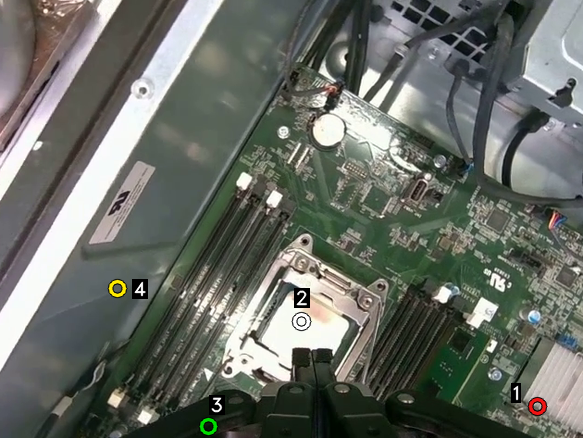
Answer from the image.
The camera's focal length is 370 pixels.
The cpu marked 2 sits 8.7 in from the camera.
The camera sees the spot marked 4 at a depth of 6.4 in.
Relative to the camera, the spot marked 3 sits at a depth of 3.6 in.
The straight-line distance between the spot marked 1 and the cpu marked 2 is 6.1 in.
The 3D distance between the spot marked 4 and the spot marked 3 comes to 3.7 in.
